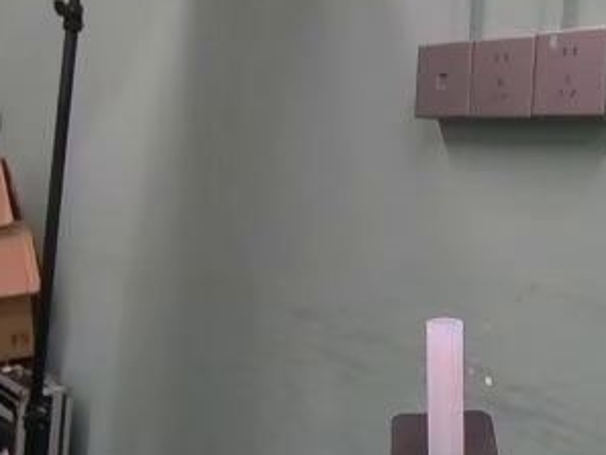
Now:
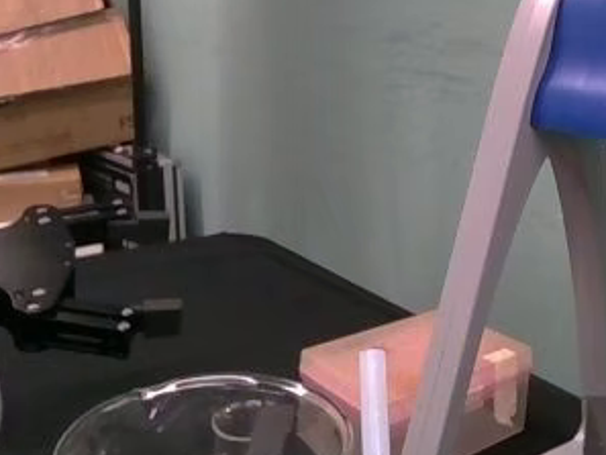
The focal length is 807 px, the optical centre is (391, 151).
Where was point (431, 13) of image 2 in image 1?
[340, 298]
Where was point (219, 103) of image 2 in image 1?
[120, 335]
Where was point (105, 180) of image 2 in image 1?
out of view
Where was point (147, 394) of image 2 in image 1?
out of view
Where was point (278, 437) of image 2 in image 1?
out of view
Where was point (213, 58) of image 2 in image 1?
[119, 289]
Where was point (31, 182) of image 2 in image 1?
out of view
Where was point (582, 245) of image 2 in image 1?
out of view
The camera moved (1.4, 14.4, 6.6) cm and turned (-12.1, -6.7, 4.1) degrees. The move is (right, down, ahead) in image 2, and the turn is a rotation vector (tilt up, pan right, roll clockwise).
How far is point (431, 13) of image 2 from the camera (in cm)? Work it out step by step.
Same point in image 1: (340, 298)
Lens distortion: small
With the camera's turn undone = (340, 298) rotated by (12.1, 6.7, -4.1) degrees = (439, 126)
Disparity in y = 126 - 13 = 113 px
Pixels from centre = 126 - 151 = -25 px
Depth = (focal length * move down - pixels from centre * move ahead) / disparity = (807 * 14.4 - (-25) * 6.6) / 113 = (11620.8 - (-165)) / 113 = 11785.8 / 113 = 104.3 cm
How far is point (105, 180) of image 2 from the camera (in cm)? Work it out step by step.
Same point in image 1: out of view, so can't triangulate
Depth by eye: about 178.0 cm
